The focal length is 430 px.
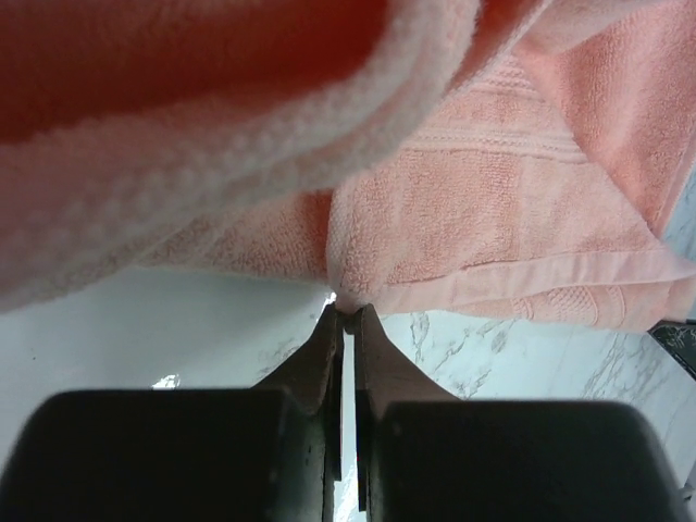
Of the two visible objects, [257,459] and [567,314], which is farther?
[567,314]

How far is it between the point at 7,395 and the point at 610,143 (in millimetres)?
247

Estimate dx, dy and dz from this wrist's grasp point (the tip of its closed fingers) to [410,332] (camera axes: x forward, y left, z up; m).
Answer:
(0.043, -0.027, -0.013)

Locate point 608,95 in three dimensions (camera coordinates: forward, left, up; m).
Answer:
(0.181, -0.109, 0.072)

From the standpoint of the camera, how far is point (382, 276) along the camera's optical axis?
151mm

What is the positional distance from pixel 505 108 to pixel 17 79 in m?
0.149

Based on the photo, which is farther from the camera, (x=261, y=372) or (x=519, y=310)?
(x=519, y=310)

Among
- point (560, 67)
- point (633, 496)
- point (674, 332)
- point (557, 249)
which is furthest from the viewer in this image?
point (674, 332)

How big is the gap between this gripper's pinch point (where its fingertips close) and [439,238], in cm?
4.6

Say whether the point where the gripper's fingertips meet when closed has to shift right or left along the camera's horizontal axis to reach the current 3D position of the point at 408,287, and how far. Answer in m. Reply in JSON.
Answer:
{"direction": "right", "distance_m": 0.022}

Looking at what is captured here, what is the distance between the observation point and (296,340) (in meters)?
0.158

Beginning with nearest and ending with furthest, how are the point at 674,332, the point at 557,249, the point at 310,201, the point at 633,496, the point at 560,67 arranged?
1. the point at 633,496
2. the point at 310,201
3. the point at 560,67
4. the point at 557,249
5. the point at 674,332

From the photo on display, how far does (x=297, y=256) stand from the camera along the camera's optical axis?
13.6 cm

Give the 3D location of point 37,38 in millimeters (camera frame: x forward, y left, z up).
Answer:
(83, 62, 44)

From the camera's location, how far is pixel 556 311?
222mm

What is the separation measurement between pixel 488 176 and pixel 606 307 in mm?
133

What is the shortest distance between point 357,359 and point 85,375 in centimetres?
8.2

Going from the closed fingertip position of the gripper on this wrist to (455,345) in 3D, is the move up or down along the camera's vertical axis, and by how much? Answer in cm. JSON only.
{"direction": "down", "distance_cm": 2.3}

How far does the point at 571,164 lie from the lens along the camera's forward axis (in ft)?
0.632

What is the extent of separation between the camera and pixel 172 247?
116 millimetres

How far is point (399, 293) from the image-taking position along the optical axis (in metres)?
0.160

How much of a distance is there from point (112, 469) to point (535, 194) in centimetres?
18.9

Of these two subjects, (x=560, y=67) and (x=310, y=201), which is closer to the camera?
(x=310, y=201)

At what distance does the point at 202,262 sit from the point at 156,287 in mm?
16

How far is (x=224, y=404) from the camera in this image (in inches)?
1.33

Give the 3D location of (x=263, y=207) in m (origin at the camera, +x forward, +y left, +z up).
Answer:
(0.126, 0.027, 0.016)

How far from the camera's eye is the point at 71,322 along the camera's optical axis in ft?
0.377
